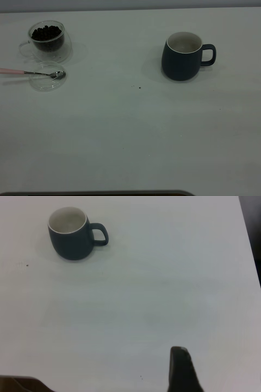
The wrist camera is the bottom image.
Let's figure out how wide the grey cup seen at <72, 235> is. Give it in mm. approximately 94 mm
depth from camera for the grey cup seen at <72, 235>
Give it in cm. approximately 49.8 cm
